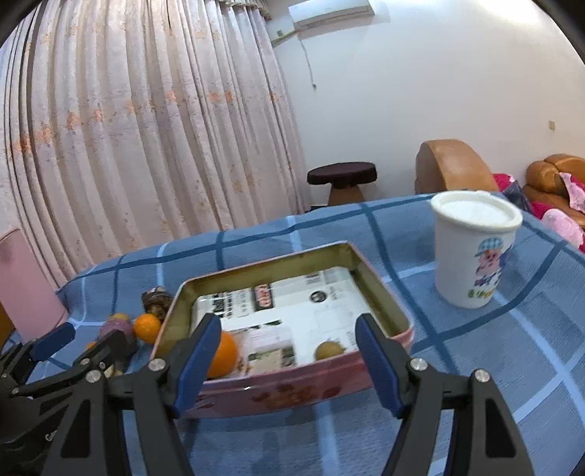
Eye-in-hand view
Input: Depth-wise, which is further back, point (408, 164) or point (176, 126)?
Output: Point (408, 164).
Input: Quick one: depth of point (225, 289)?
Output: 269 mm.
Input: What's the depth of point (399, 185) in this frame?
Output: 2234 mm.
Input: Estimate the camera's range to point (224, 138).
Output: 1539 mm.
